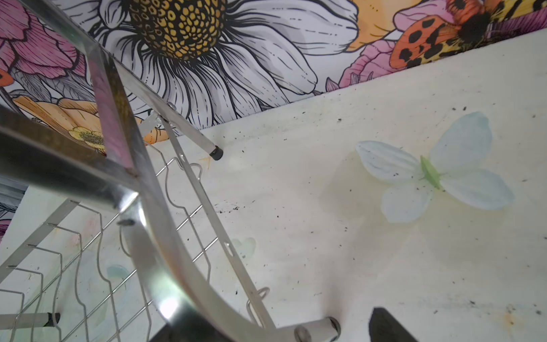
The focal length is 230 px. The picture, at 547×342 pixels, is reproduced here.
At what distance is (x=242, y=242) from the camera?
0.766 ft

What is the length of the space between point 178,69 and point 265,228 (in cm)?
19.8

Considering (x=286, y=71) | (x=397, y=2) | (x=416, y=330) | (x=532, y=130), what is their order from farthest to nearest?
(x=286, y=71) → (x=397, y=2) → (x=532, y=130) → (x=416, y=330)

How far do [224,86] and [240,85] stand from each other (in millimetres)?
20

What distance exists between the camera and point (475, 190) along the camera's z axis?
168 millimetres

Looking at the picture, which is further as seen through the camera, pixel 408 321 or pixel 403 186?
pixel 403 186

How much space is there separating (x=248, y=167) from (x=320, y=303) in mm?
159

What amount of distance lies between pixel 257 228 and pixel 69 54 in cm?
27.1

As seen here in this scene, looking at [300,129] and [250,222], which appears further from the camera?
[300,129]

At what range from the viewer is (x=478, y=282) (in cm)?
14.3

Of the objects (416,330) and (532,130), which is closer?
(416,330)

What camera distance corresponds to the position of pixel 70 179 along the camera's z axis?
0.068 meters

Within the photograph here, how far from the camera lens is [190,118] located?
342mm

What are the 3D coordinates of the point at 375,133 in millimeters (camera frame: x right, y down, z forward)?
(101, -33, 224)

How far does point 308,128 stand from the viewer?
0.861ft

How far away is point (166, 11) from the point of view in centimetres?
22.3

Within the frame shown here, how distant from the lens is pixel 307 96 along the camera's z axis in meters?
0.300

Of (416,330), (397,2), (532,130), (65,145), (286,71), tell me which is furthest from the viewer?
(286,71)

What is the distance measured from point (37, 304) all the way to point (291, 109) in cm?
46.1

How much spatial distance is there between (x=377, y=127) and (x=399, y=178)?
0.184 ft

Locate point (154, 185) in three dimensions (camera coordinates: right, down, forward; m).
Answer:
(-0.048, 0.006, 0.093)

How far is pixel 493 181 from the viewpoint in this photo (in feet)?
0.543

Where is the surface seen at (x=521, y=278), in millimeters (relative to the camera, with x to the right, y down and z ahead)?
(161, 65, 136)
